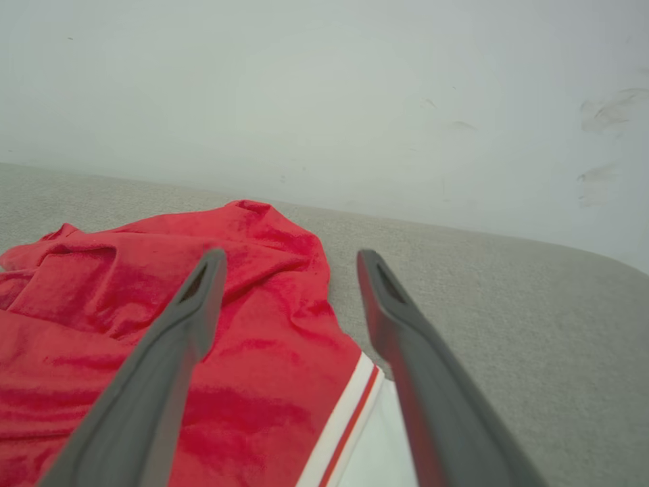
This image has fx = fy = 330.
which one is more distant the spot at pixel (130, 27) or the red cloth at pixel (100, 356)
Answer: spot at pixel (130, 27)
